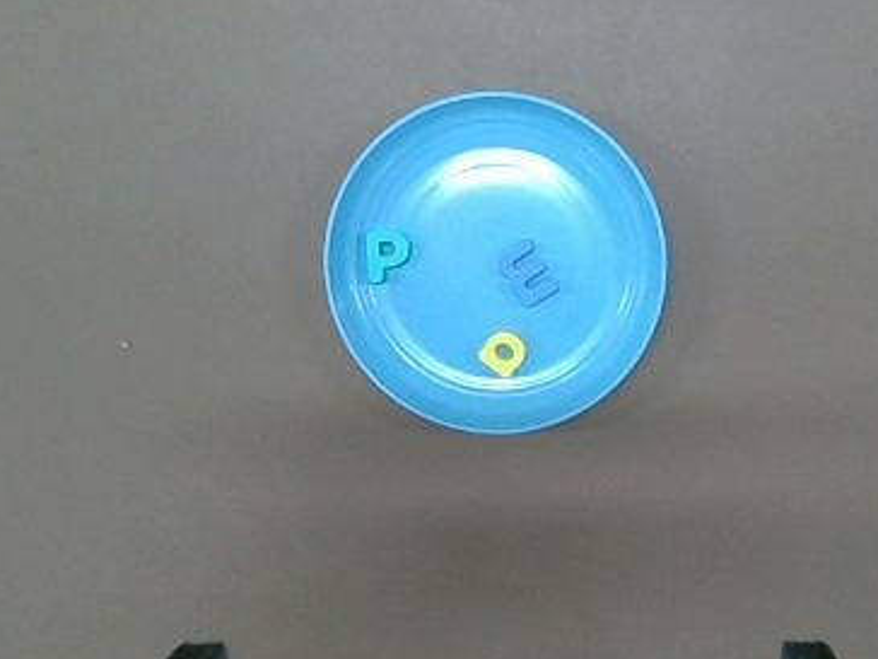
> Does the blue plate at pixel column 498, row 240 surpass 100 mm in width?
yes
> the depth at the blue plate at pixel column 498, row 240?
approximately 55.6 cm
